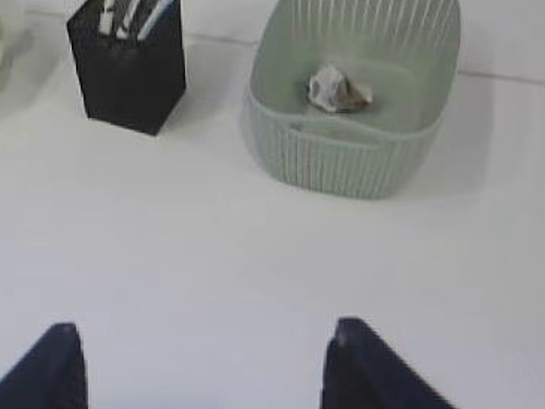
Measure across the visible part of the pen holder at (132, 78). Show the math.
True span ≈ 9.6 cm
Opposite edges: (76, 65), (183, 56)
Apparent span = √((183 − 76)² + (65 − 56)²) = 107 px
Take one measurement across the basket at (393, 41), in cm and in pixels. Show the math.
True span ≈ 16.0 cm
Opposite edges: (259, 51), (444, 103)
Apparent span = √((444 − 259)² + (103 − 51)²) = 192 px
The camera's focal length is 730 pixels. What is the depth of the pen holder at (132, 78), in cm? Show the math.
Distance from the camera = focal length × true span ÷ apparent span = 730 × 9.6 ÷ 107 = 65.5 cm
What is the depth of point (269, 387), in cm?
49.8
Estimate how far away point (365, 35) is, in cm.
70.1
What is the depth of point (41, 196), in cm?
61.8
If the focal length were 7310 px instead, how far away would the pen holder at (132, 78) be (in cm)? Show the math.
Distance from the camera = focal length × true span ÷ apparent span = 7310 × 9.6 ÷ 107 = 655.9 cm
